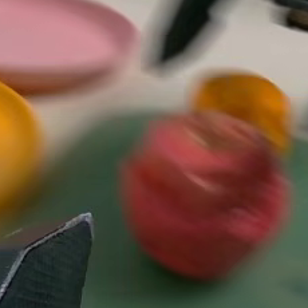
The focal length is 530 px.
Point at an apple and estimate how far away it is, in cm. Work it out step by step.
Pixel: (202, 192)
Opposite edges: (144, 249), (259, 134)
Size in pixels = sqrt((259 - 144)**2 + (249 - 134)**2) = 163 px
Real size ~ 7.4 cm
Depth = focal length * real size / size in pixels = 530 * 7.4 / 163 = 24.1 cm
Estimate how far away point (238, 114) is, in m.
0.305
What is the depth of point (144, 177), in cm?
22.9
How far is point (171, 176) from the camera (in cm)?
22.0
